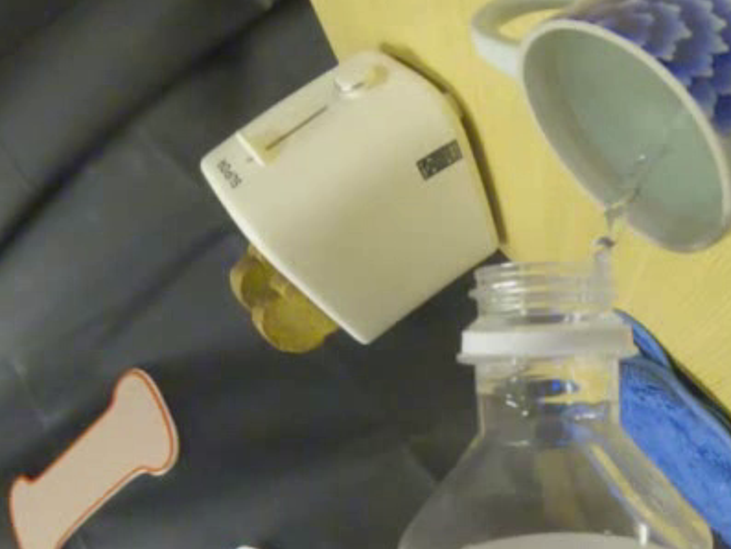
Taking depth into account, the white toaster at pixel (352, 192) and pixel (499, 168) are 112 millimeters apart.
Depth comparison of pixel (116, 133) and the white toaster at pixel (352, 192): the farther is pixel (116, 133).
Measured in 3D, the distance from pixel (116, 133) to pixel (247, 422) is 458 millimeters.
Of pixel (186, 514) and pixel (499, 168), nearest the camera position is pixel (499, 168).
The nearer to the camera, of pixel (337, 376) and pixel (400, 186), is pixel (400, 186).
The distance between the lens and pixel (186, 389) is 621 millimeters.
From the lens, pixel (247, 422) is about 579 millimeters away.
